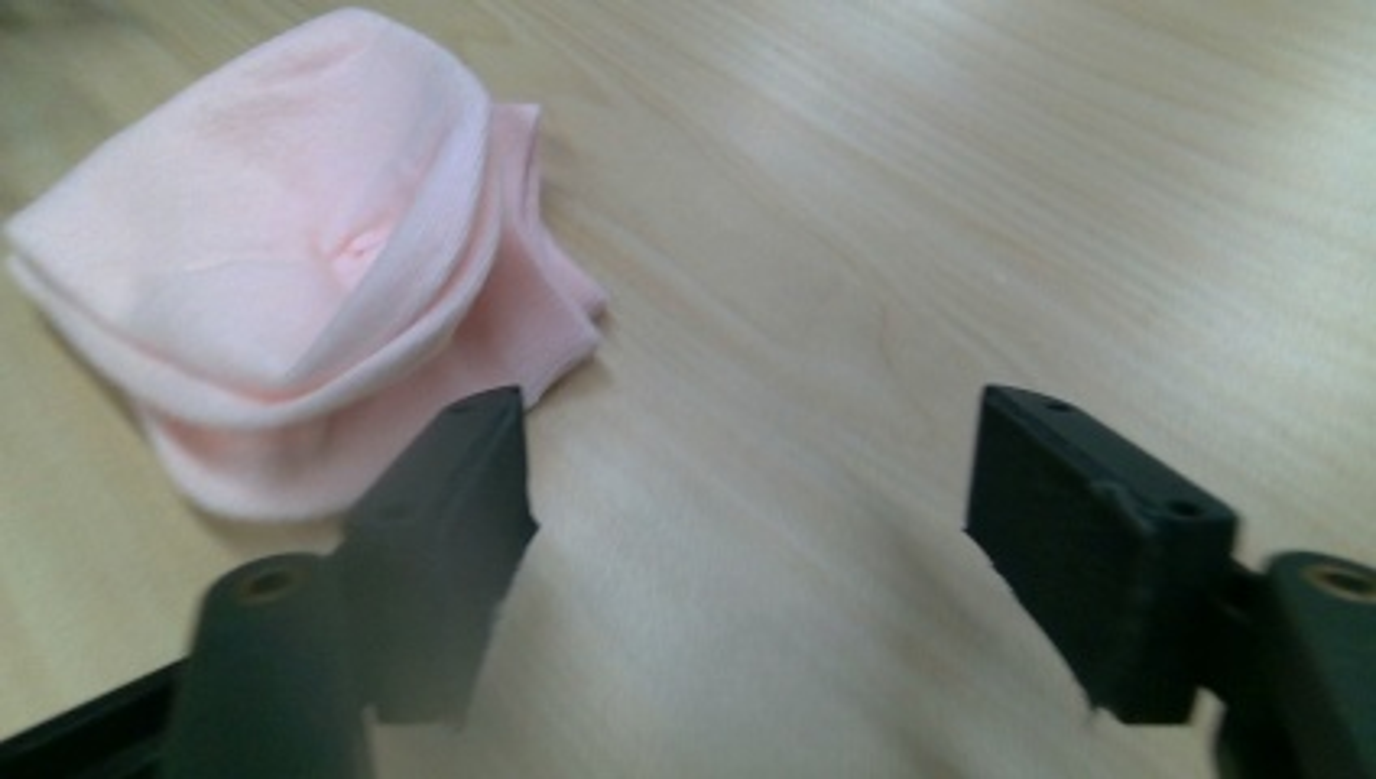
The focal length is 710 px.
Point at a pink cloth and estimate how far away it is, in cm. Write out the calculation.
Position in the image: (290, 258)
Edge pixels: (132, 394), (534, 131)
Size in pixels = sqrt((534 - 132)^2 + (394 - 131)^2) = 480 px
True size ≈ 8.5 cm
Distance from the camera = focal length * true size / size in pixels = 710 * 8.5 / 480 = 12.6 cm
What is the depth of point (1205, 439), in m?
0.132
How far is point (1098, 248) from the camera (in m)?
0.158
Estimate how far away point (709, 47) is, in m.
0.196
